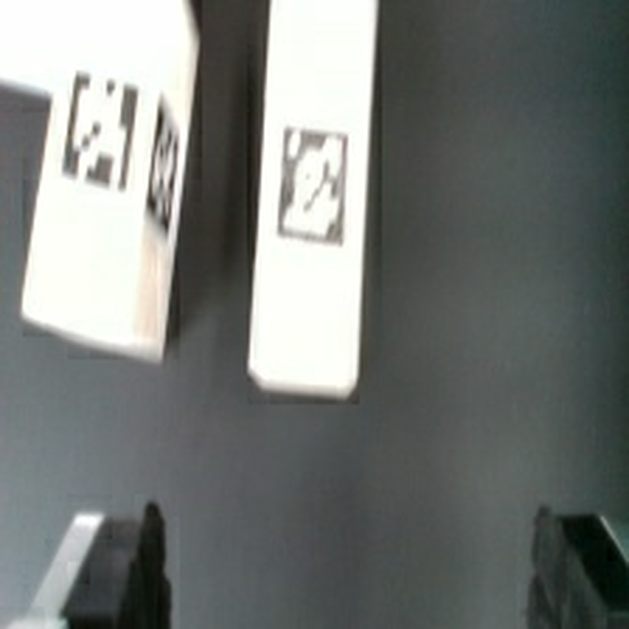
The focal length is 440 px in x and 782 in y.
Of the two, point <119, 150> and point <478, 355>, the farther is point <478, 355>.
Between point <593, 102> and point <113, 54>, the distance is 162 mm.
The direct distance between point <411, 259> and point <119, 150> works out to 95 mm.
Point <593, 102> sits 161 mm from the camera.
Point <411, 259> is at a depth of 156 mm.
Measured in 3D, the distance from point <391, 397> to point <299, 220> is 52 mm.
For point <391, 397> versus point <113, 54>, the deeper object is point <391, 397>.
